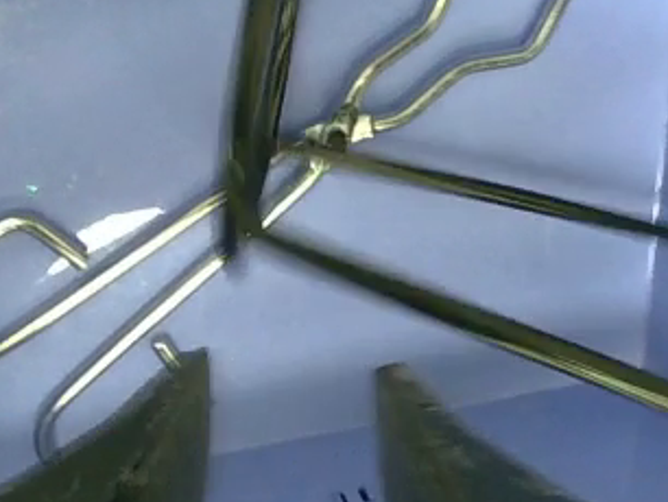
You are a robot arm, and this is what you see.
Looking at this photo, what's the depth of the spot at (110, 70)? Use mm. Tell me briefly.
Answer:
That's 204 millimetres.
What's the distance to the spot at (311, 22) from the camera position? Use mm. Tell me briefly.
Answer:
212 millimetres, roughly.
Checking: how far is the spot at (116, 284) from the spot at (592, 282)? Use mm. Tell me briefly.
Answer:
roughly 143 millimetres
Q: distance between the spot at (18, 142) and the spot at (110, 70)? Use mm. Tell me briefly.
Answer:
Close to 28 millimetres.
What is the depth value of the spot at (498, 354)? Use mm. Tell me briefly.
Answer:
About 263 millimetres.
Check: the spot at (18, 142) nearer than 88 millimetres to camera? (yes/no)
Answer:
No
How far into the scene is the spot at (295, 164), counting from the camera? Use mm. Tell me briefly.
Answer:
Maybe 223 millimetres.
